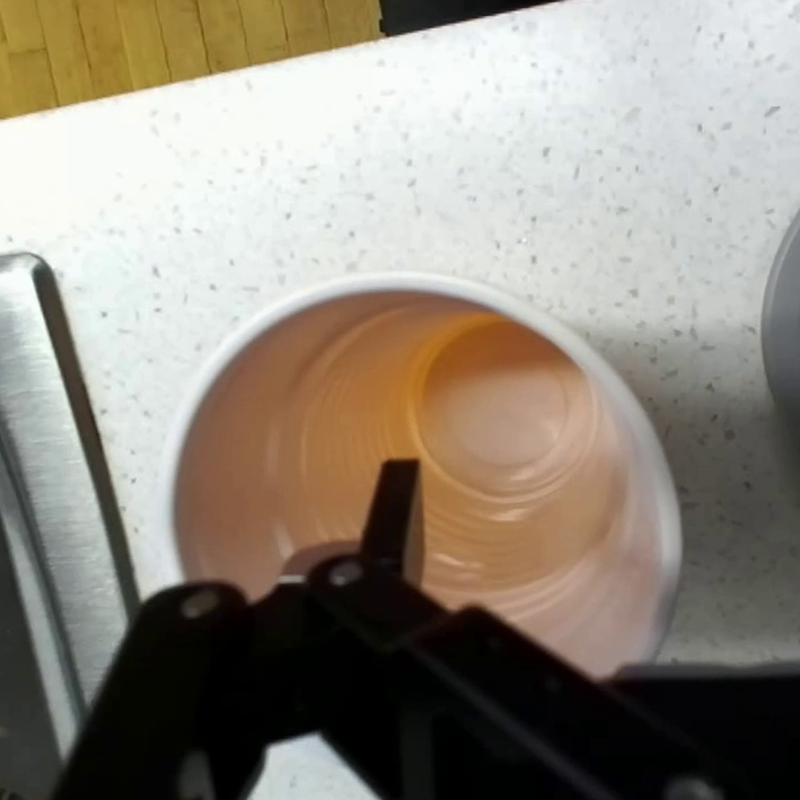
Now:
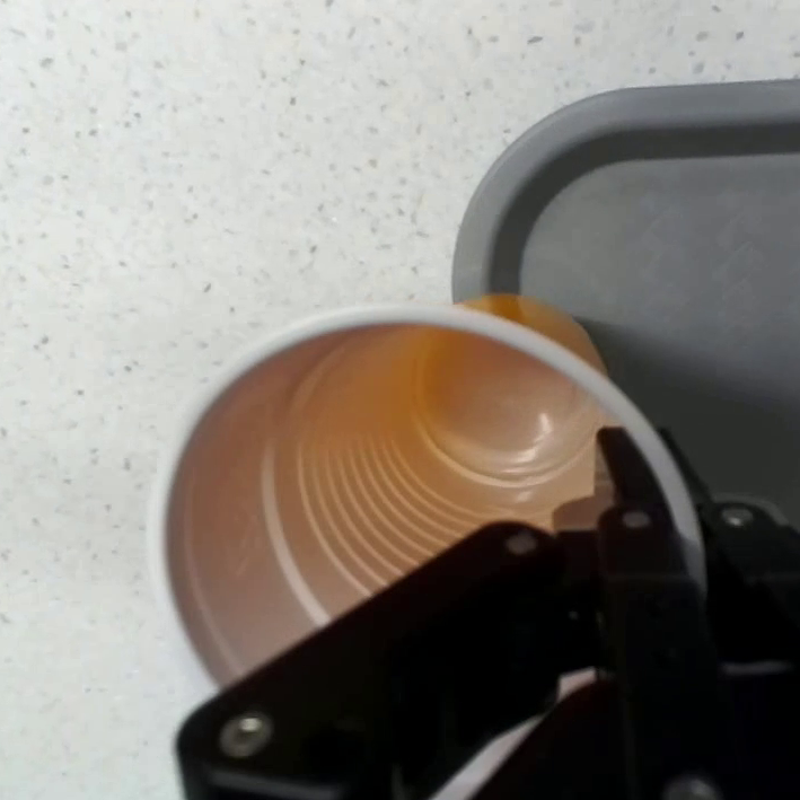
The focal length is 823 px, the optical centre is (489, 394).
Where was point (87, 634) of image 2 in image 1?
out of view
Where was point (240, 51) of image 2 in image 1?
[471, 230]
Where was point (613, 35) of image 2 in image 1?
out of view
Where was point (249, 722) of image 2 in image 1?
on the gripper
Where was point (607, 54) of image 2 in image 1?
out of view
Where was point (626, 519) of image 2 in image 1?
on the gripper
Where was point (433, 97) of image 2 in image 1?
[681, 205]
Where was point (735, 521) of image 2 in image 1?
on the gripper
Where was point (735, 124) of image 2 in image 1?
out of view
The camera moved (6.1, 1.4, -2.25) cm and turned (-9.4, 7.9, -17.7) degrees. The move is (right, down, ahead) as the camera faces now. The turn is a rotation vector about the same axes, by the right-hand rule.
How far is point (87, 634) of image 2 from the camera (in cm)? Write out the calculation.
Same point in image 1: out of view, so can't triangulate
Depth ≈ 32.9 cm
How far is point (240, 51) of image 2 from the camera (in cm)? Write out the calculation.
Same point in image 1: (471, 230)
Lens distortion: small
Without the rotation = (471, 230) rotated by (9.4, -7.9, 17.7) degrees = (430, 68)
Disparity in x = 430 − 240 = 190 px
Pixels from centre = 430 − 489 = -59 px
Depth = (focal length × move right − pixels from centre × move ahead) / disparity = (823 × 6.1 − (-59) × (-2.25)) / 190 = (5020.3 − 132.75) / 190 = 4887.55 / 190 = 25.7 cm
